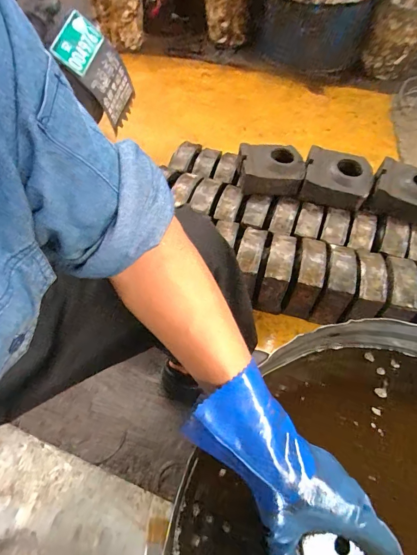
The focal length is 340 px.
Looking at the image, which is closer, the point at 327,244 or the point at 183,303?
the point at 183,303

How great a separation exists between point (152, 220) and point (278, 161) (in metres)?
0.823

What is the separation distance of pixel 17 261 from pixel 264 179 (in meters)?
0.868

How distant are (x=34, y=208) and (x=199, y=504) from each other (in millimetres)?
410

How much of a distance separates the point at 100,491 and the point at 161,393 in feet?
0.763

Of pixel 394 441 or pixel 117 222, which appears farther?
pixel 394 441

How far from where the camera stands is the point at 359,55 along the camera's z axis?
1.898 meters

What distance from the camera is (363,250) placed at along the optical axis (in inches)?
36.64

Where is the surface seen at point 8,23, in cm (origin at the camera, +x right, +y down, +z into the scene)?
(-11.5, -14.6, 19.5)

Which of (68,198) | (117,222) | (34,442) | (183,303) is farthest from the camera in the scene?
(34,442)

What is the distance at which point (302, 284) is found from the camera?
86.0 cm

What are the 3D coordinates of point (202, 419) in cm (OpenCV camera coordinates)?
(-0.6, 13.0, 30.9)

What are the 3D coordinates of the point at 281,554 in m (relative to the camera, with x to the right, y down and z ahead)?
(0.067, 0.257, 0.312)

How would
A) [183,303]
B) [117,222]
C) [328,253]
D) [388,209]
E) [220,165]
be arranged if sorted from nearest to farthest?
[117,222], [183,303], [328,253], [388,209], [220,165]

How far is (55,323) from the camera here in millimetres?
400

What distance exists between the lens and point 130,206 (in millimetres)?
278

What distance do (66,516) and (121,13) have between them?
2.562m

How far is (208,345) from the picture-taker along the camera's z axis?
318 millimetres

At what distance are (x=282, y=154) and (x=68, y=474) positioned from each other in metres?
0.997

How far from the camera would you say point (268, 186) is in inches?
40.33

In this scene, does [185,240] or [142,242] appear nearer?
[142,242]

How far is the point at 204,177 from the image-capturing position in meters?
1.118

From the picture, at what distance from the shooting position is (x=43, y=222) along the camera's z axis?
0.786ft
